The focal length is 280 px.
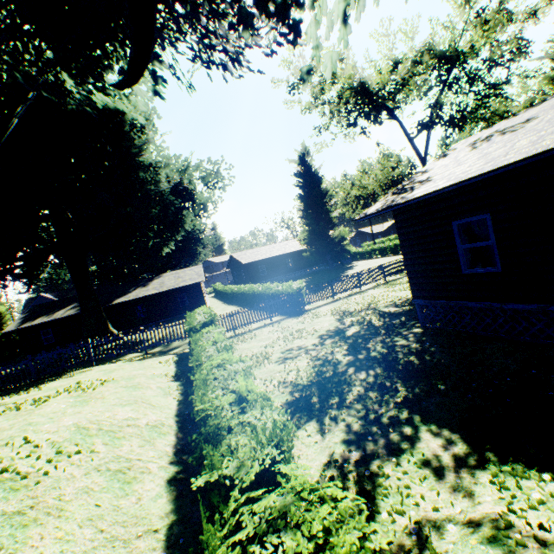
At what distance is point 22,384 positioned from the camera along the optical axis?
1285 centimetres

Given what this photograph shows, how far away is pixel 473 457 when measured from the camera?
4.32m

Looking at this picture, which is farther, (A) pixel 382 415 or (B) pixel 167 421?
(B) pixel 167 421

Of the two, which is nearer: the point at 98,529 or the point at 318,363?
the point at 98,529

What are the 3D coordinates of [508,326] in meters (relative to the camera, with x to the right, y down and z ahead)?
(6.42, 1.38, 7.68)

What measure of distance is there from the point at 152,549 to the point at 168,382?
20.2 feet

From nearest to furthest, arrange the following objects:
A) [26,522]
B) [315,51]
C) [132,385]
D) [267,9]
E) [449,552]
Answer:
[449,552] < [26,522] < [267,9] < [315,51] < [132,385]

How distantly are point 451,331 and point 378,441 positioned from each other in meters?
5.82

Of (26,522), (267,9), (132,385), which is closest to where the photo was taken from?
(26,522)

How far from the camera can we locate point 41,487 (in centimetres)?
459

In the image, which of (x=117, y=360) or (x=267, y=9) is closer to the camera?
(x=267, y=9)

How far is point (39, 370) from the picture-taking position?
1343 centimetres

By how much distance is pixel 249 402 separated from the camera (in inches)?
179

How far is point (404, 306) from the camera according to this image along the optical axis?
1349 cm

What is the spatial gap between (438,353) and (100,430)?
349 inches

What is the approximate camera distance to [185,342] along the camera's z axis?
60.0 feet

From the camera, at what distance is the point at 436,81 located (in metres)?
24.4

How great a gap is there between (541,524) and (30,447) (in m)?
8.01

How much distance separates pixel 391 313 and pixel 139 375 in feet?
35.7

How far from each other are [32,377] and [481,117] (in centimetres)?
5626

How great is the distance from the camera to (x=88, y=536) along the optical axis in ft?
13.5

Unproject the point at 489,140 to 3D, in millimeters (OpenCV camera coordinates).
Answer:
(6749, -4330, 8797)

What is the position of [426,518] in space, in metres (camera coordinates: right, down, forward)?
(1.94, 3.15, 3.61)
